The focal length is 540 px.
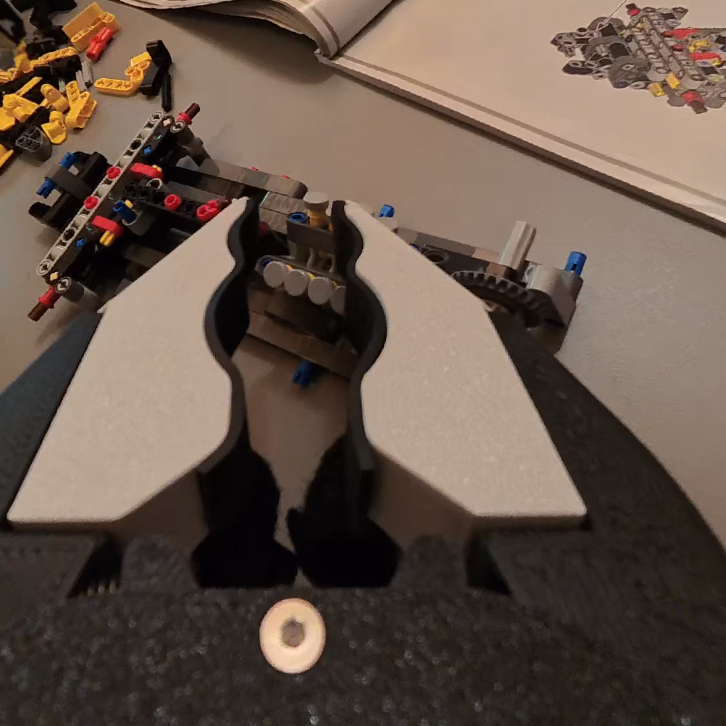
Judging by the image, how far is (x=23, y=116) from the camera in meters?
0.279

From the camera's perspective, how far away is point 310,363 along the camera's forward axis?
0.179 metres

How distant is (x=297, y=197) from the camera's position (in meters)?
0.190

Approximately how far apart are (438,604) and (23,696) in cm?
3.7

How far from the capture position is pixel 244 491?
0.173 m

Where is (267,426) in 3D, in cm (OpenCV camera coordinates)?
(-3.2, 1.9, 18.1)

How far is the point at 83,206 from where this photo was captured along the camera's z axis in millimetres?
205

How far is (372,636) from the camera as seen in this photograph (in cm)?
5.5

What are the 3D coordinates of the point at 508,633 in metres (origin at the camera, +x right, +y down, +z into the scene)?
(0.012, 0.023, 0.057)

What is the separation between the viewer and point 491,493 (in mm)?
72

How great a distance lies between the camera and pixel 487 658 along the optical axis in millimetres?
55

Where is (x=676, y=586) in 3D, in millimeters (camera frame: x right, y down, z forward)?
(32, 22, 66)

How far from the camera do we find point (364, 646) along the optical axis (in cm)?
5.5
